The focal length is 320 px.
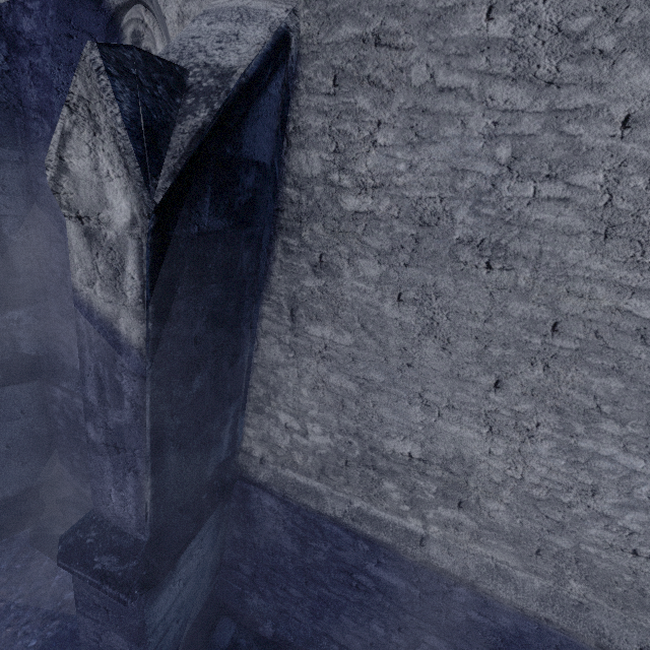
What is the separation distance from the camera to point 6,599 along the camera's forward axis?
381 centimetres

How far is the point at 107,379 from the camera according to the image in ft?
6.19

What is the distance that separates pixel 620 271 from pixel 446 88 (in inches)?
57.1

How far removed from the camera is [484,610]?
106 inches

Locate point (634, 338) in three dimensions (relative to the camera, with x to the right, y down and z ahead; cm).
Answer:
(183, 8, 193)

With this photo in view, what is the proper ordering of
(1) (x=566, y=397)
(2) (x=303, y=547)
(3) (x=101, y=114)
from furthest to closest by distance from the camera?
(2) (x=303, y=547), (1) (x=566, y=397), (3) (x=101, y=114)

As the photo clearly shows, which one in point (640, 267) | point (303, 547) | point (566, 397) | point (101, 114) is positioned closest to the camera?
point (101, 114)

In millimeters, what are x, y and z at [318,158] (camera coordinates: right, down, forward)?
(-46, -1155, 2260)

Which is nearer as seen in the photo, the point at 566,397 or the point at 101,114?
the point at 101,114

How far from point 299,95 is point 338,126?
0.35m

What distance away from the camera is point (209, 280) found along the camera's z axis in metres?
2.04

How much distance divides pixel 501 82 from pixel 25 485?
669 cm

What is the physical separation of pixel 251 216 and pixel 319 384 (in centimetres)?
146

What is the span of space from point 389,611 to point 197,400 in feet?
9.13

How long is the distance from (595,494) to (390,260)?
7.12 feet

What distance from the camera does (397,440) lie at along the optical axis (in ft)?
8.86

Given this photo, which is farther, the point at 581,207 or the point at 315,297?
the point at 315,297

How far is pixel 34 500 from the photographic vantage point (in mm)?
4547

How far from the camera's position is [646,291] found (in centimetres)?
184

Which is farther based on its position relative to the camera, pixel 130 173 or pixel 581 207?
pixel 581 207

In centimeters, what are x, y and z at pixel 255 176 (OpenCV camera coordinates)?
(-45, -97, 212)

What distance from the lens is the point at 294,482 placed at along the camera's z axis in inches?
123

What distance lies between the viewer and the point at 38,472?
14.6 feet
